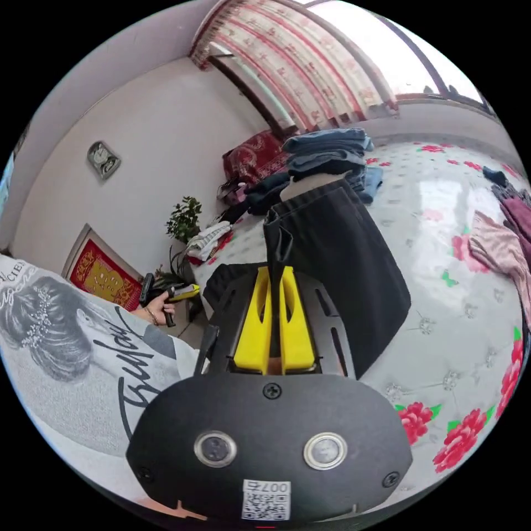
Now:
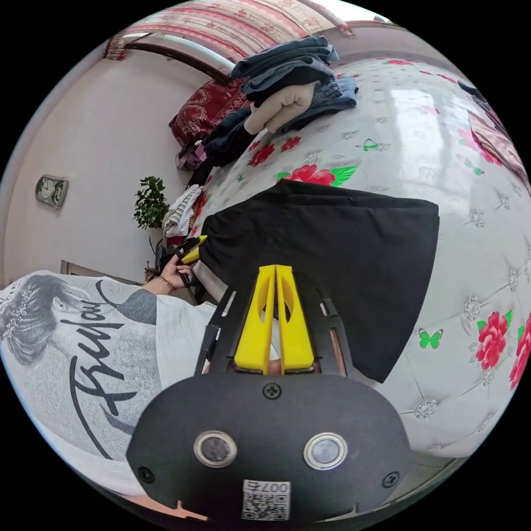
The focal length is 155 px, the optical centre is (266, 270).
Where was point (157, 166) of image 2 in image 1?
[200, 188]
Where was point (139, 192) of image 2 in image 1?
[178, 206]
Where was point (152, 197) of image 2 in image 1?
[187, 214]
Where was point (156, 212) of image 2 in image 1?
[186, 230]
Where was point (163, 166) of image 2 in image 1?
[205, 189]
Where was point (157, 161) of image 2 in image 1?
[202, 184]
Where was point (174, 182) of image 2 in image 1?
[210, 208]
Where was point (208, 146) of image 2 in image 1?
[247, 197]
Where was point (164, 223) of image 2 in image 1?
[189, 242]
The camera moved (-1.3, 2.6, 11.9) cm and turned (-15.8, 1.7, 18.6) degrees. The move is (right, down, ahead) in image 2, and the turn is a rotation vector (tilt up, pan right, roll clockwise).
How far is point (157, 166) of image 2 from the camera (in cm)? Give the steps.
In image 1: (200, 188)
Lens distortion: too large to triangulate
Depth by eye ≈ 113.6 cm
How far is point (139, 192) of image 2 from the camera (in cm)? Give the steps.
In image 1: (178, 206)
Lens distortion: too large to triangulate
Depth by eye ≈ 90.4 cm
